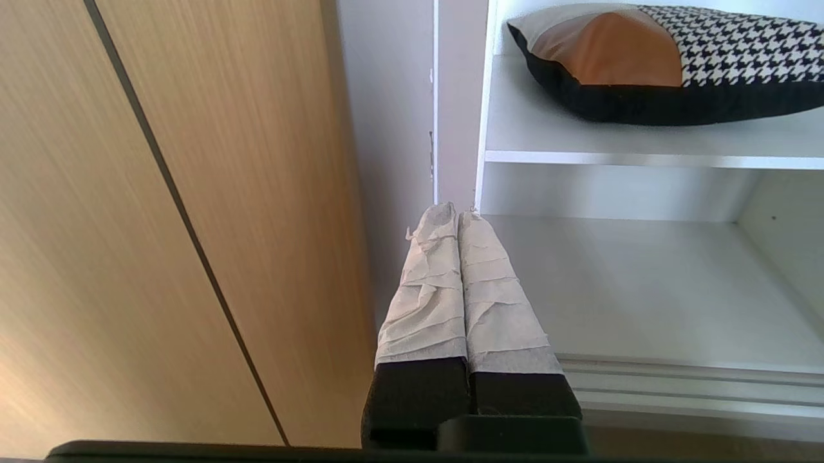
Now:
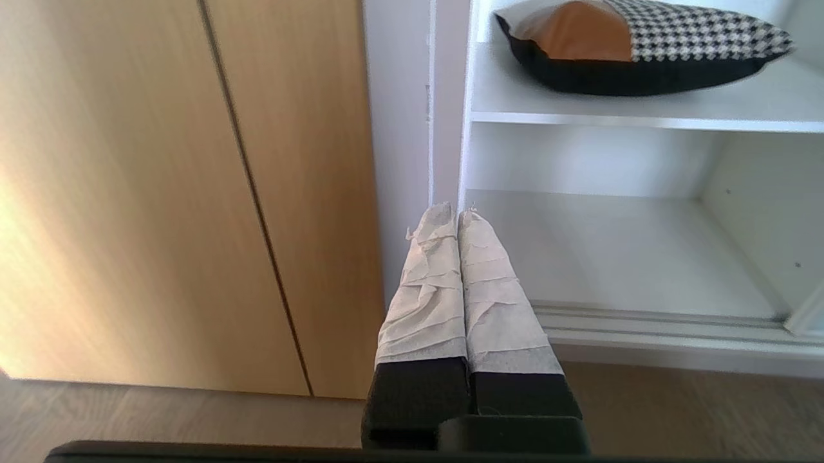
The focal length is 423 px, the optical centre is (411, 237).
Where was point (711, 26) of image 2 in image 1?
[781, 40]
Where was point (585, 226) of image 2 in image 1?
[610, 258]
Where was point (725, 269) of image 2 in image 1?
[775, 311]
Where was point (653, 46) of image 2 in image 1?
[708, 68]
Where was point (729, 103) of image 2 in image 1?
[801, 134]
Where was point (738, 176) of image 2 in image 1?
[786, 201]
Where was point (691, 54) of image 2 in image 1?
[757, 76]
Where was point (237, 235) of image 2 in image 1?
[196, 320]
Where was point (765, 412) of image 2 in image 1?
out of view
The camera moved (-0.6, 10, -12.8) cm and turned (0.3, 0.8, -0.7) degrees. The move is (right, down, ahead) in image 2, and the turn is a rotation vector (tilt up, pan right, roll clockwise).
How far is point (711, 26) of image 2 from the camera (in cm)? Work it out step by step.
In image 1: (781, 40)
Lens distortion: small
With the camera's turn undone = (781, 40) rotated by (-0.3, -0.8, 0.7) degrees = (772, 49)
Shift in x = 772 - 711 = 61 px
Pixels from centre = 772 - 411 = 361 px
Depth = (focal length * move right - pixels from centre * move ahead) / shift = (423 * (-0.6) - 361 * (-12.8)) / 61 = (-253.8 - (-4620.8)) / 61 = 4367 / 61 = 71.6 cm
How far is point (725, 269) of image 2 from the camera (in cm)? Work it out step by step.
In image 1: (775, 311)
Lens distortion: small
With the camera's turn undone = (775, 311) rotated by (-0.3, -0.8, 0.7) degrees = (764, 317)
Shift in y = 317 - 269 = 48 px
Pixels from centre = 317 - 237 = 80 px
Depth = (focal length * move down - pixels from centre * move ahead) / shift = (423 * 10 - 80 * (-12.8)) / 48 = (4230 - (-1024)) / 48 = 5254 / 48 = 109.5 cm
